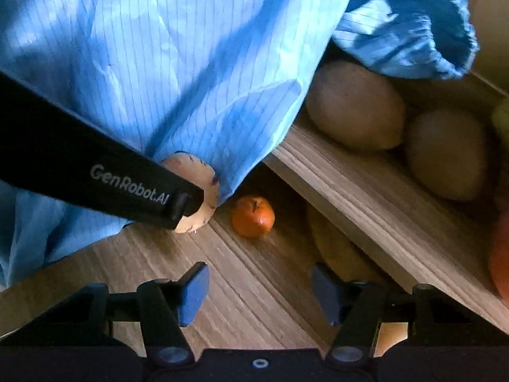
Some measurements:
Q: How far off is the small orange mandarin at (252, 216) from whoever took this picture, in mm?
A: Depth: 190mm.
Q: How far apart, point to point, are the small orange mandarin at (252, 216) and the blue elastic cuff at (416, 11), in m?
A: Looks like 0.158m.
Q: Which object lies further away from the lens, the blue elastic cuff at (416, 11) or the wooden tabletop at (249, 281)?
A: Farther: the wooden tabletop
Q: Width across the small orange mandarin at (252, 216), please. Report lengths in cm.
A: Just about 2.9cm.
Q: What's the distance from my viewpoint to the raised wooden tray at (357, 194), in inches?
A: About 5.7in from the camera.
